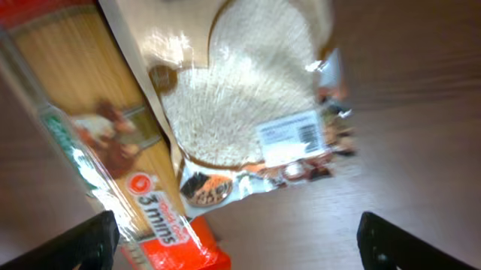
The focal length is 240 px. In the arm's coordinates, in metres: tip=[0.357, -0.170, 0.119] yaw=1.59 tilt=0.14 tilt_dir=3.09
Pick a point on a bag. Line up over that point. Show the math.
Bag: at (65, 71)
Going straight down, the gripper lands at: (237, 142)
Gap right in the picture ≈ -0.120 m
Gap up in the picture ≈ 0.054 m
Picture right, in the arm's axes = (cos(yaw), sin(yaw)) = (cos(1.59), sin(1.59)) = (-0.019, 1.000)
Picture up, in the arm's axes = (-sin(yaw), cos(yaw)) = (-1.000, -0.019)
Move = gap right * picture right + gap up * picture up = -0.120 * (-0.019, 1.000) + 0.054 * (-1.000, -0.019) = (-0.052, -0.121) m
Goal = tip + move = (0.357, -0.170) + (-0.052, -0.121) = (0.305, -0.291) m
Distance to move = sqrt((-0.052)^2 + (-0.121)^2) = 0.132 m
Lined up already (within 0.02 m)? 0.132 >= 0.02, so no
